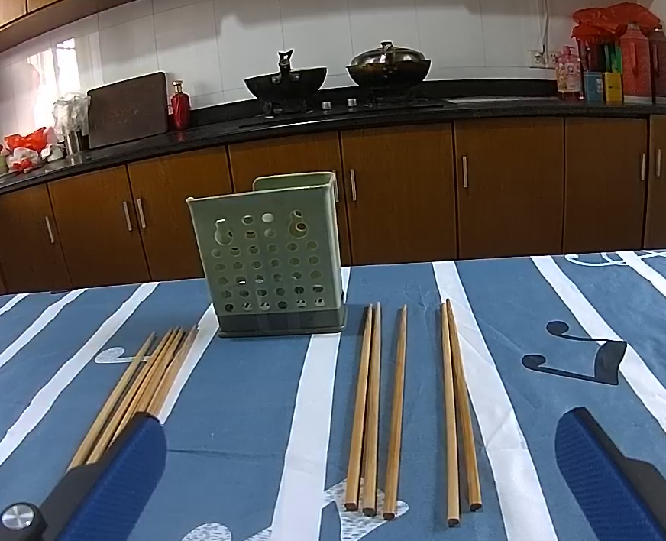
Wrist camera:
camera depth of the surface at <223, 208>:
40.8cm
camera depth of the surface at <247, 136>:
150.1cm
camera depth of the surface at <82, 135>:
198.0cm
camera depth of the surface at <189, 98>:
199.0cm
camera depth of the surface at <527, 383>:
33.3cm
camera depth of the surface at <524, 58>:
188.6cm
